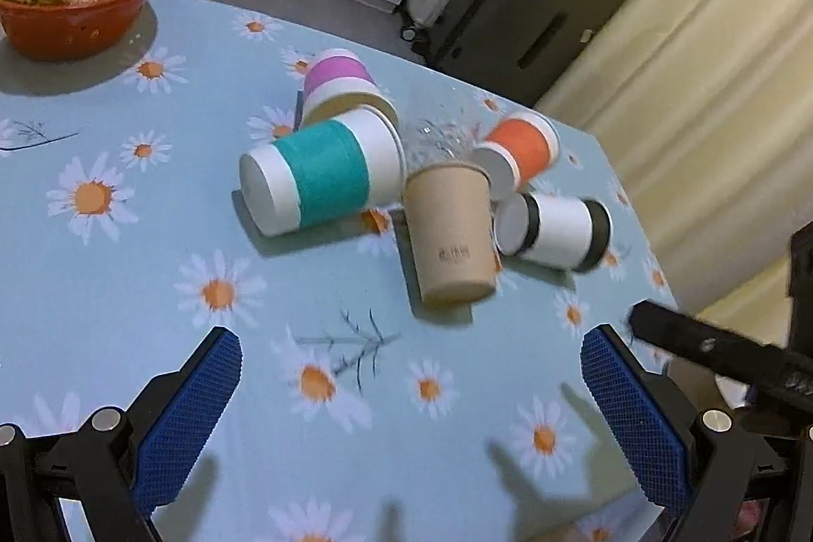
3 cm wide hole, the tan cup seen at 448,215 pass or not
A. No
B. Yes
=> A
Tell me the actual length of the tan cup seen at 448,215.
A. 21.2 cm
B. 4.5 cm
C. 9.8 cm
=> C
